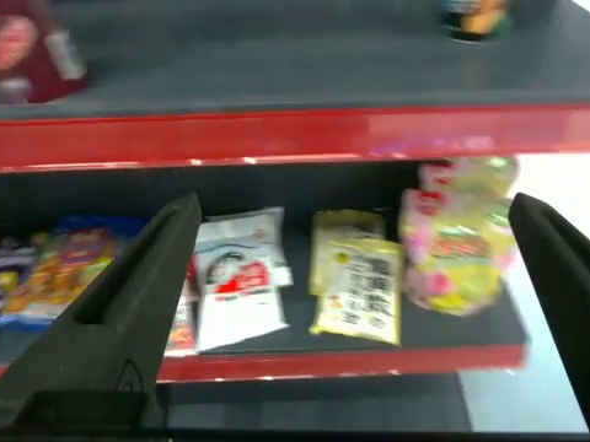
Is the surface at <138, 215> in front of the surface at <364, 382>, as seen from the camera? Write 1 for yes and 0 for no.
1
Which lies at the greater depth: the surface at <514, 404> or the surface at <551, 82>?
the surface at <514, 404>
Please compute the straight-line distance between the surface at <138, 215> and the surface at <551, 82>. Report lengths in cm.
approx. 74.6 cm
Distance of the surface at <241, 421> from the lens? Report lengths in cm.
approx. 95.5 cm
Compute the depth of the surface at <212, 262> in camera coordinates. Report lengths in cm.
approx. 69.9 cm
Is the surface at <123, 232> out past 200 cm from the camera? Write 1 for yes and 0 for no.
0
